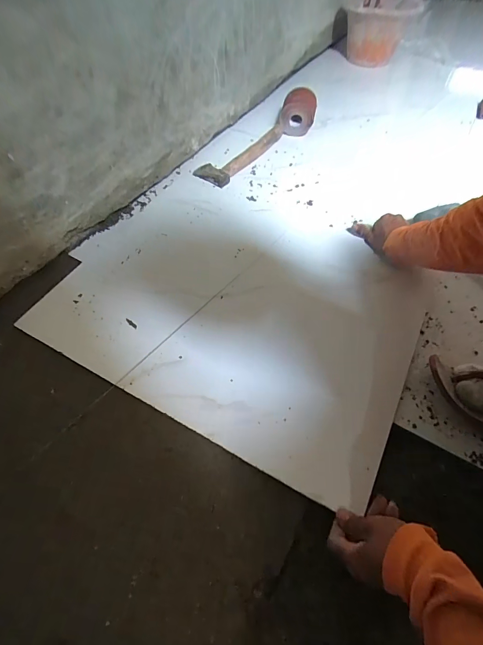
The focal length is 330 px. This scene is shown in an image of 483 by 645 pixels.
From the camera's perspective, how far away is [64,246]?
657 millimetres

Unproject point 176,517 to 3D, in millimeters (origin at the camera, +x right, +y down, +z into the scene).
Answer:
(-80, 237, 403)

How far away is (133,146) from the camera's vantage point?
70.0 centimetres

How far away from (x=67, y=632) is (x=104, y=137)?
2.445ft

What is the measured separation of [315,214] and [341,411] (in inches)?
18.09

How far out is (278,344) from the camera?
1.770 feet

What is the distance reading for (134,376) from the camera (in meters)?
0.500

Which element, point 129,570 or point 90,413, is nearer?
point 129,570

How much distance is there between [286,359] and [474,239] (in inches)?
11.38

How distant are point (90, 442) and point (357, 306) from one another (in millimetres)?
474

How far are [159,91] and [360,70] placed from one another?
1.035 m

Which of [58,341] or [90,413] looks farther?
[58,341]

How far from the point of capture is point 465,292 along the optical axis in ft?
1.987

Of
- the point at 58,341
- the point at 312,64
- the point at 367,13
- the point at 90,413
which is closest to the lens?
the point at 90,413

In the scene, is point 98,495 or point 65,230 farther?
point 65,230

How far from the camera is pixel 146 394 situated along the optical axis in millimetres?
484

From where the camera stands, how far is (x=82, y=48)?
1.735 feet

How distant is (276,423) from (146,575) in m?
0.229

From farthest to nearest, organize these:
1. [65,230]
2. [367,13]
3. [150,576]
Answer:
1. [367,13]
2. [65,230]
3. [150,576]

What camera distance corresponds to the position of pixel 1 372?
52.0 cm

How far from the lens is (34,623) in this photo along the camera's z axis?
34.9 cm

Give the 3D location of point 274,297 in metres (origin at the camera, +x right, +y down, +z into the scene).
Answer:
(0.058, -0.045, 0.586)

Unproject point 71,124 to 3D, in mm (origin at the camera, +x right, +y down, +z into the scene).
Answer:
(-296, -344, 574)
